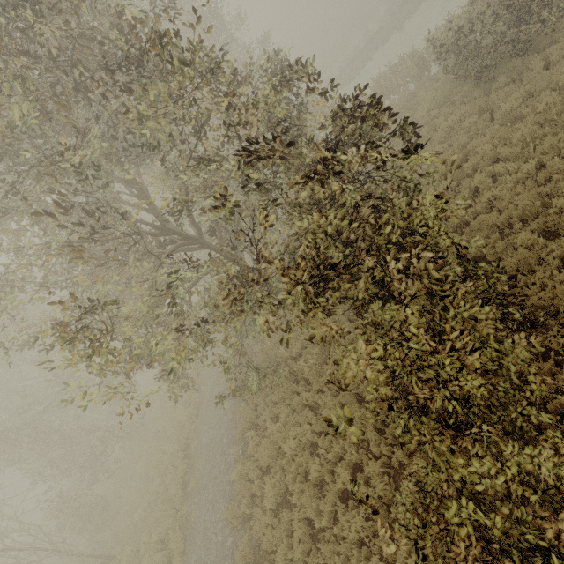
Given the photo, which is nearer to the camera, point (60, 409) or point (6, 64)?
point (6, 64)

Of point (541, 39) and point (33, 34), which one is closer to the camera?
point (33, 34)

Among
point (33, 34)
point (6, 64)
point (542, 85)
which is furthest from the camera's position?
point (542, 85)

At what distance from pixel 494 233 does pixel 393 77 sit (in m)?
18.2

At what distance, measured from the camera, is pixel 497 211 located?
26.2ft

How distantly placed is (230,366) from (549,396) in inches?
311

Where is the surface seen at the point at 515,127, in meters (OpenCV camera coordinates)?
(7.58, -5.01, 9.14)

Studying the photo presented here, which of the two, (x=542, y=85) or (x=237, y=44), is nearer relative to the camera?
(x=542, y=85)

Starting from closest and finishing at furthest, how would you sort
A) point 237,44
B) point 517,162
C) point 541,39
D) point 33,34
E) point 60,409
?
point 33,34 → point 517,162 → point 541,39 → point 60,409 → point 237,44

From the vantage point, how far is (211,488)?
10.5 meters

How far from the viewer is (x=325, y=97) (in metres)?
5.11

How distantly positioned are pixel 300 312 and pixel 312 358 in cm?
662

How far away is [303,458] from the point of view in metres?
7.91

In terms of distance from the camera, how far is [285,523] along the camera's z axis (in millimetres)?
7301

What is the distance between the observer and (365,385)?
25.6 ft

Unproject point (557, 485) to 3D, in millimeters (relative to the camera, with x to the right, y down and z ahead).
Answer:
(2275, 1678, 2330)

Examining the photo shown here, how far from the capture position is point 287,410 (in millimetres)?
9578

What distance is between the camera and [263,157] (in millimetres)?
3545

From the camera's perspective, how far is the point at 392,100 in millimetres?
18453

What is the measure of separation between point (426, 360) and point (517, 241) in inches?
192

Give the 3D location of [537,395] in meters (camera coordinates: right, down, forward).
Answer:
(3.54, 1.57, 3.91)

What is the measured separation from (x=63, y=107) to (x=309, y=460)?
933 cm
